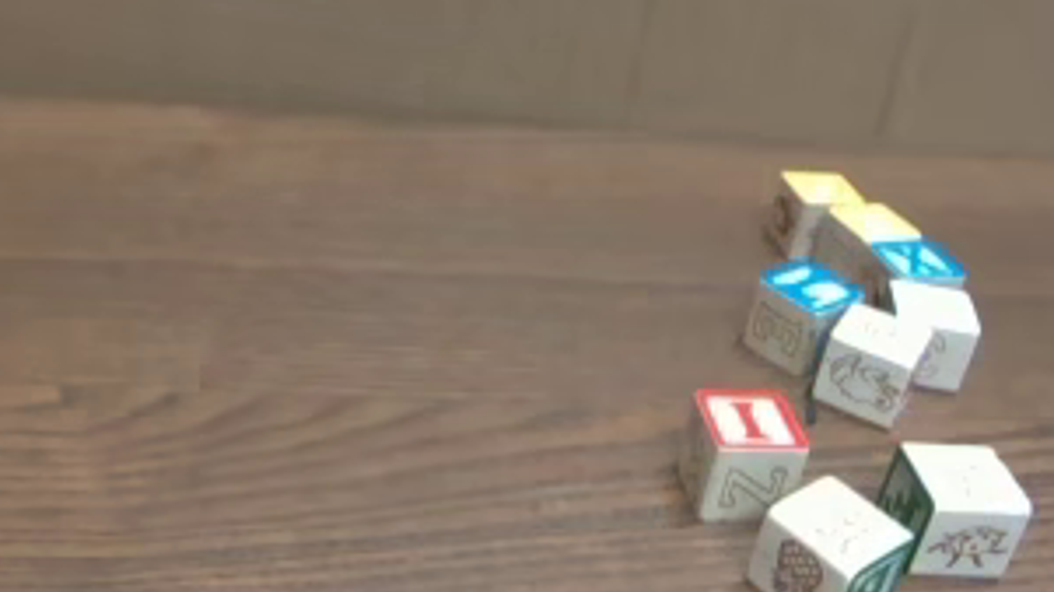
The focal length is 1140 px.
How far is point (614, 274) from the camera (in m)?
0.491
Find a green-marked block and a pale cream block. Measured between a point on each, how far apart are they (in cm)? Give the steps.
Green-marked block: at (831, 558), depth: about 31.1 cm
Pale cream block: at (954, 509), depth: about 33.3 cm
Difference in the image plane: about 4.5 cm
Depth difference = 33.3 - 31.1 = 2.2 cm
Straight-line distance = sqrt(difference in the image plane^2 + depth difference^2) = sqrt(4.5^2 + 2.2^2) = 5.0 cm
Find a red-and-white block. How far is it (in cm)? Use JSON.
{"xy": [747, 453], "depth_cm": 34.8}
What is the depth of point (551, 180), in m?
0.566
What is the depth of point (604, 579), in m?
0.336
